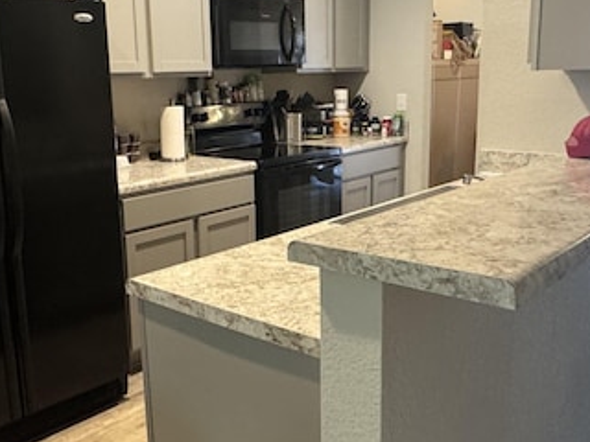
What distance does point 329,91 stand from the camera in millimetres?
4931

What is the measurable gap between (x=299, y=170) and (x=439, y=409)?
2.67m

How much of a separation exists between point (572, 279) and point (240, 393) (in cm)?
92

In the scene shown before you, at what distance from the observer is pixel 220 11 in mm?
3606

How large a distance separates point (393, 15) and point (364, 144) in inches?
39.0

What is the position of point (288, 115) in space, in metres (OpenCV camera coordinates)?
(-0.05, -0.71, 4.43)

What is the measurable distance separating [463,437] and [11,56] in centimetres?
189

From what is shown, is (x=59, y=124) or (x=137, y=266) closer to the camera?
(x=59, y=124)

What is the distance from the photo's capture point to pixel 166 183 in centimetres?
298

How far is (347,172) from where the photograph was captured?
13.7ft

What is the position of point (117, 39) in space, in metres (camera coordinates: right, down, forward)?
(-0.86, -0.88, 3.15)

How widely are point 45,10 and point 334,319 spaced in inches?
72.3

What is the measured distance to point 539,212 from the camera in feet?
3.97

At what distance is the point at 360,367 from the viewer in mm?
1033

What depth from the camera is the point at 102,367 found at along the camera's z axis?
8.96 feet

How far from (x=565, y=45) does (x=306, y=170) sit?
1.69 meters

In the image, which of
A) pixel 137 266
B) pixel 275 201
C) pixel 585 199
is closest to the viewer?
pixel 585 199

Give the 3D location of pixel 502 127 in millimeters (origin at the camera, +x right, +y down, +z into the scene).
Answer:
(860, -390, 2834)

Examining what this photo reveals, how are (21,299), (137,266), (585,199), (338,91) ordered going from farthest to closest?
(338,91), (137,266), (21,299), (585,199)

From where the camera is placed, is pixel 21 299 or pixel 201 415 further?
pixel 21 299

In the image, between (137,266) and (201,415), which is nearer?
(201,415)

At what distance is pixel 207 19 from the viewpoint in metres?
3.59

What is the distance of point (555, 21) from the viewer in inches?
96.2
